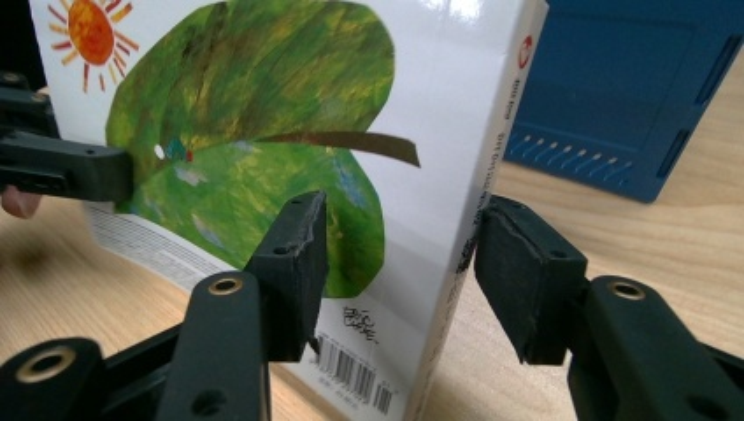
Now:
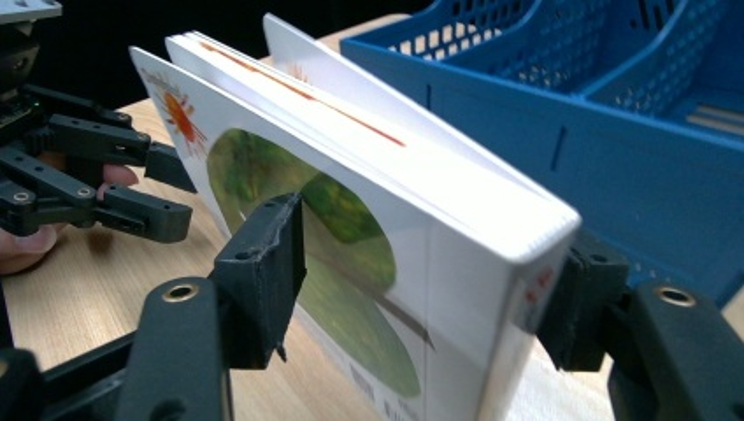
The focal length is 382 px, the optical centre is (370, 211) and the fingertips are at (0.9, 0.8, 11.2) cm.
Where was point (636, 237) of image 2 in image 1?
[577, 119]
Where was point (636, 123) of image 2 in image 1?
out of view
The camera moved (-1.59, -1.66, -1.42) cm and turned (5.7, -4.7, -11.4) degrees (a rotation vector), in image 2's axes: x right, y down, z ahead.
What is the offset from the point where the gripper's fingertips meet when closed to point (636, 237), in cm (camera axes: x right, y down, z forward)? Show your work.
In image 1: (577, 119)
Lens distortion: small
Corrected for the turn = (577, 119) rotated by (-5.7, 4.7, 11.4) degrees = (627, 202)
Disparity in y = 202 − 237 = -35 px
Pixels from centre = 202 − 211 = -9 px
Depth = (focal length × move down − pixels from centre × move ahead) / disparity = (382 × (-1.66) − (-9) × (-1.42)) / (-35) = (-634.12 − 12.78) / (-35) = -646.9 / (-35) = 18.5 cm
Right of the camera = (x − centre x) × depth / focal length = (636 − 370) × 18.5 / 382 = 12.9 cm
Down from the camera = (y − centre y) × depth / focal length = (237 − 211) × 18.5 / 382 = 1.3 cm
Offset = (right, down, depth) − fingertips = (12.9, 1.3, 18.5) − (0.9, 0.8, 11.2) = (12.0, 0.5, 7.3) cm
If I closed now, would that point be between the fingertips? no
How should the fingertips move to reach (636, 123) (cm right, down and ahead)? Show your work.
In image 1: out of view, so can't triangulate
Estimated depth ≈ 15.3 cm
Right of the camera ≈ 10.8 cm
Down from the camera ≈ -3.6 cm
Offset = (right, down, depth) − fingertips = (10.8, -3.6, 15.3) − (0.9, 0.8, 11.2) = (9.9, -4.4, 4.1) cm
If I closed now, would that point be between the fingertips? no
